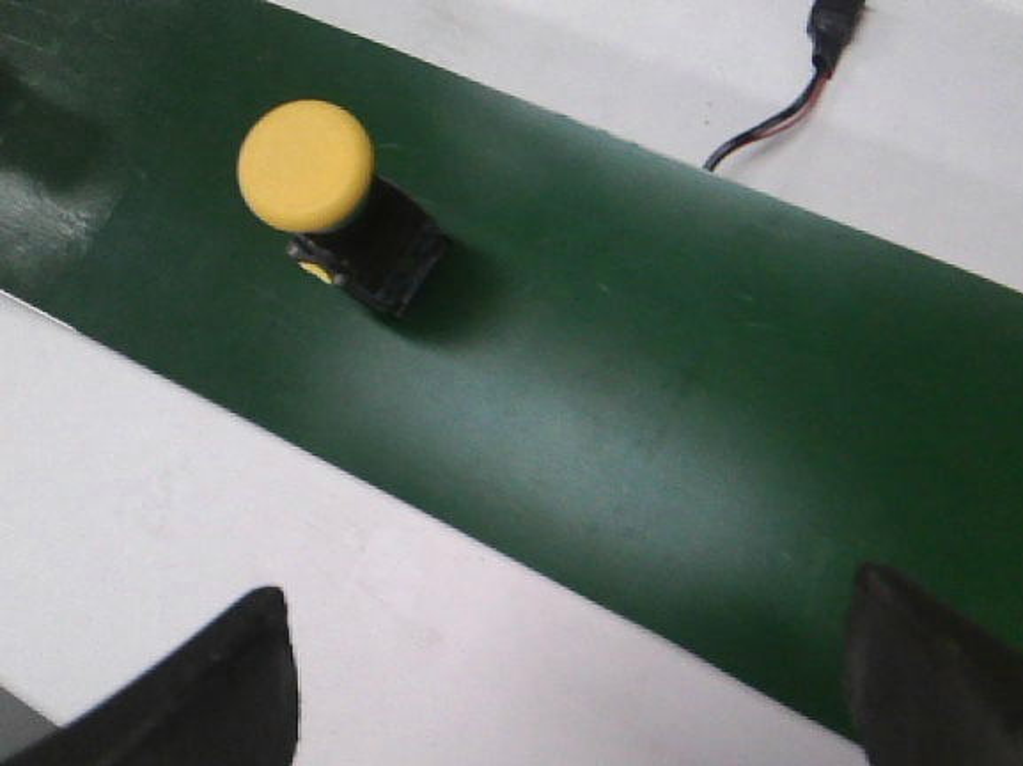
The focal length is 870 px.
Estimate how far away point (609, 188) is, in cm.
30.7
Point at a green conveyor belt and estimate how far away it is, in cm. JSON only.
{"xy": [676, 389], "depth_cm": 28.8}
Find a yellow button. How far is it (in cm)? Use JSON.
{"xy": [305, 164], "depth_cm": 24.1}
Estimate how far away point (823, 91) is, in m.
0.377
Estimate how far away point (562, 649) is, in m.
0.343
